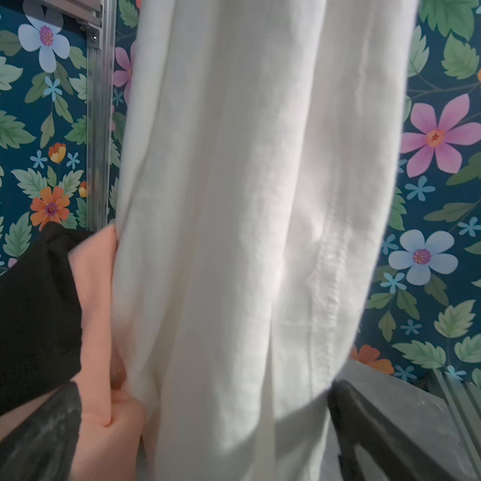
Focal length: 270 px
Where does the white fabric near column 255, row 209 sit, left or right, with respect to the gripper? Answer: Looks like right.
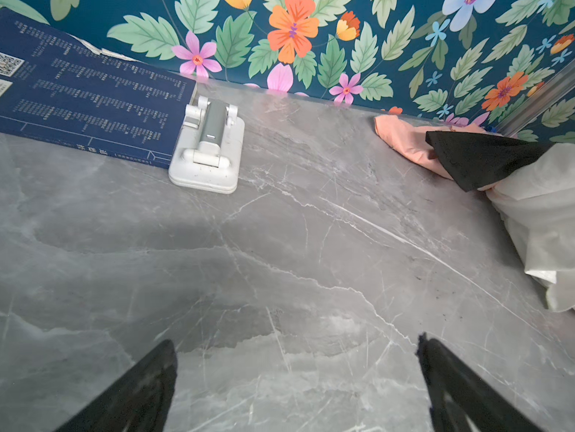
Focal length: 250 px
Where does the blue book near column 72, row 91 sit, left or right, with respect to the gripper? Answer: Looks like left.
